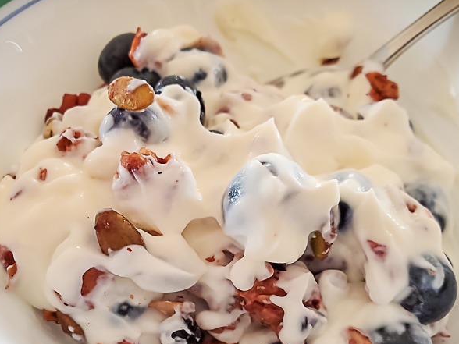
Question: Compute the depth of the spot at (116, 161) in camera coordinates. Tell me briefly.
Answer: In camera coordinates, the spot at (116, 161) has a depth of 7.7 in.

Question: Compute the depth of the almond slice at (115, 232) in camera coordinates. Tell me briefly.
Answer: In camera coordinates, the almond slice at (115, 232) has a depth of 7.3 in.

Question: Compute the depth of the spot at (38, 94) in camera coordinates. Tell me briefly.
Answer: In camera coordinates, the spot at (38, 94) has a depth of 9.1 in.

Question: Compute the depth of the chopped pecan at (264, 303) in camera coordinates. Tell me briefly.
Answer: In camera coordinates, the chopped pecan at (264, 303) has a depth of 7.7 in.

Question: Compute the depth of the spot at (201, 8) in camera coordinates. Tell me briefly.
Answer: In camera coordinates, the spot at (201, 8) has a depth of 10.2 in.

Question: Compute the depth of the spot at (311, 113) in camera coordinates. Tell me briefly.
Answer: In camera coordinates, the spot at (311, 113) has a depth of 8.5 in.

